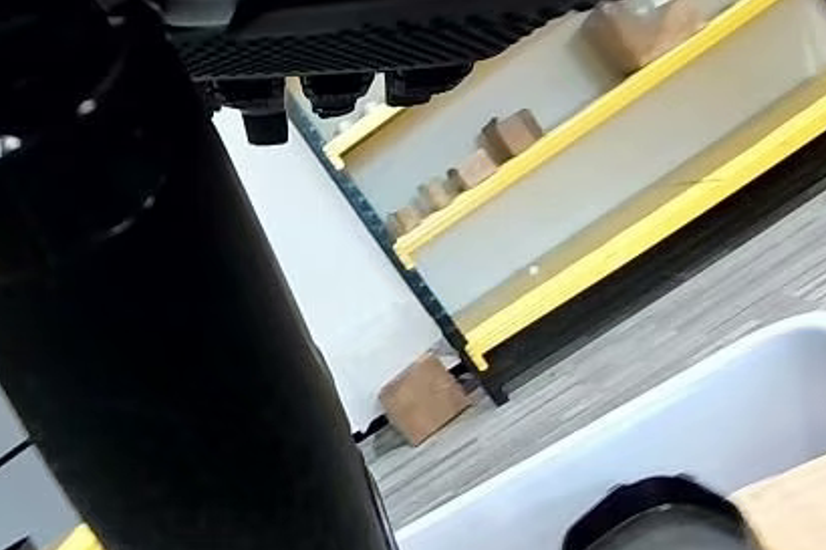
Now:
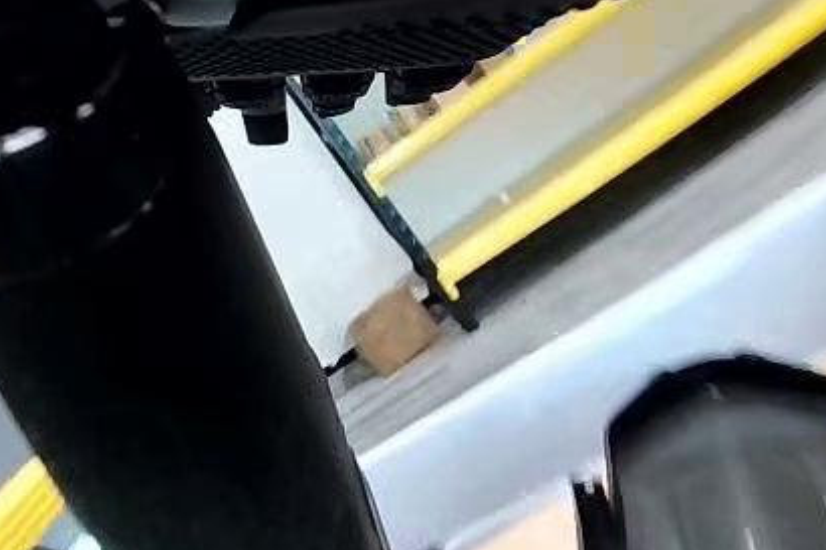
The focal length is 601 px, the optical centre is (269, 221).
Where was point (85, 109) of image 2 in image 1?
on the gripper
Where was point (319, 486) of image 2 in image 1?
on the gripper
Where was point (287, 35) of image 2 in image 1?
on the gripper
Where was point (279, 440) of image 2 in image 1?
on the gripper
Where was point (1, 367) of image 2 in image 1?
on the gripper
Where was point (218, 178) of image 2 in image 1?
on the gripper
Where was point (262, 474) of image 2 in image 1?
on the gripper
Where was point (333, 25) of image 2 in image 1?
on the gripper
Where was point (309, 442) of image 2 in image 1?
on the gripper
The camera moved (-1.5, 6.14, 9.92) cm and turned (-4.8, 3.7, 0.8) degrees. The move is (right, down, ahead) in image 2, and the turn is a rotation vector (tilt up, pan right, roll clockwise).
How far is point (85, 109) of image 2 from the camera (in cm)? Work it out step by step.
Same point in image 1: it moves with the camera, so can't triangulate
Depth: about 4.9 cm
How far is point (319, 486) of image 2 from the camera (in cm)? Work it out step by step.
Same point in image 1: it moves with the camera, so can't triangulate
Depth: about 6.5 cm
